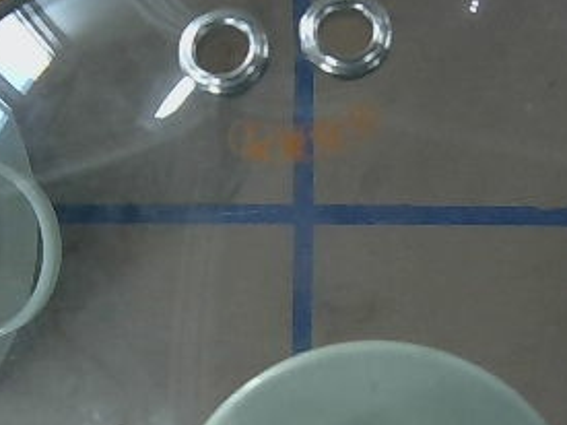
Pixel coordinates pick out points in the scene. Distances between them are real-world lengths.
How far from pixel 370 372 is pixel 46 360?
0.850ft

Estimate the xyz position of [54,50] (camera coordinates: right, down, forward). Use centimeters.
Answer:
(-4.7, -3.3, 20.0)

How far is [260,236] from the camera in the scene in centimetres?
42.0

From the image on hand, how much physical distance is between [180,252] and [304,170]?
0.071 meters

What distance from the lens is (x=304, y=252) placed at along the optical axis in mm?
474

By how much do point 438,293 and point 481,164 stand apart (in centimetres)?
7.8

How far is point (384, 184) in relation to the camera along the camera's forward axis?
439 millimetres

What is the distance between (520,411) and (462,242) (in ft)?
1.059

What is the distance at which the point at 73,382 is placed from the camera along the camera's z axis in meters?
0.390

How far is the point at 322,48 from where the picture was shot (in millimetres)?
233

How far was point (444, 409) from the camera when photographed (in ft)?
0.502

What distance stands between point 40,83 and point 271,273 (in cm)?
24.0

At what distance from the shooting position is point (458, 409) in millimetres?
153

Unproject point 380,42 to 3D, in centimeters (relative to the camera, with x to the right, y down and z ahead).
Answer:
(2.3, -4.1, 23.2)

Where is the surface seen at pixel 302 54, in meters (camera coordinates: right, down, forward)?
(0.005, -0.039, 0.236)

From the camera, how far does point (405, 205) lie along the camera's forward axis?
47.3 centimetres

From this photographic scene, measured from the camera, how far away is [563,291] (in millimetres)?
474

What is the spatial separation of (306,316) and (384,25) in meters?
0.255
